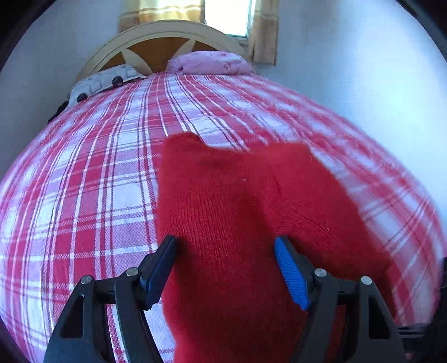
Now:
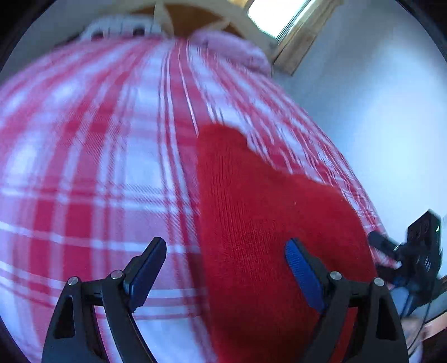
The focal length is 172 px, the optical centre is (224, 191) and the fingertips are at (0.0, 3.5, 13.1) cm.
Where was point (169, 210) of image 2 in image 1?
[147, 218]
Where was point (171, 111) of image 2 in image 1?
[148, 141]
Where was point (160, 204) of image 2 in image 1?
[140, 215]
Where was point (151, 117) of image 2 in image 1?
[132, 152]
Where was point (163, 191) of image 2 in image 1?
[142, 205]
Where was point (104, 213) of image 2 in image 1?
[100, 232]
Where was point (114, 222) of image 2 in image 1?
[107, 237]
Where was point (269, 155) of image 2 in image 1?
[246, 146]
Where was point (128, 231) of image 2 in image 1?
[116, 240]
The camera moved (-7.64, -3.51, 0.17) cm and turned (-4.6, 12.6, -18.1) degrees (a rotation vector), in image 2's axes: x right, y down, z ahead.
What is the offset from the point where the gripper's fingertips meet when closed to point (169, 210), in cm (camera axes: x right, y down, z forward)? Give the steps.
Same point in image 1: (147, 218)
Lens distortion: too large to triangulate
Depth ≈ 15.6 cm
Right of the camera ≈ -5.2 cm
Down from the camera ≈ 1.8 cm
Offset = (right, down, depth) − fingertips = (-5.2, 1.8, 15.6) − (0.0, 3.5, 13.1) = (-5.2, -1.7, 2.5) cm
Would the fingertips close on that exact spot? no
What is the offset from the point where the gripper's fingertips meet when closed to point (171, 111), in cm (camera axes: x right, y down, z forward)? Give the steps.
Same point in image 1: (148, 141)
Lens distortion: large, but it has little effect on this depth
Corrected for the turn = (148, 141) rotated by (4.6, -12.6, 18.1) degrees = (120, 87)
Parallax in x = 120 − 171 = -51 px
Pixels from centre = 120 − 224 = -104 px
Depth = (focal length × move right − pixels from centre × move ahead) ÷ parallax = (172 × (-7.64) − (-104) × 0.17) ÷ (-51) = (-1314.08 − (-17.68)) ÷ (-51) = -1296.4 ÷ (-51) = 25.4 cm
Right of the camera ≈ -8.9 cm
Down from the camera ≈ -13.4 cm
Offset = (right, down, depth) − fingertips = (-8.9, -13.4, 25.4) − (0.0, 3.5, 13.1) = (-8.9, -16.9, 12.3) cm
Would the fingertips close on that exact spot? no
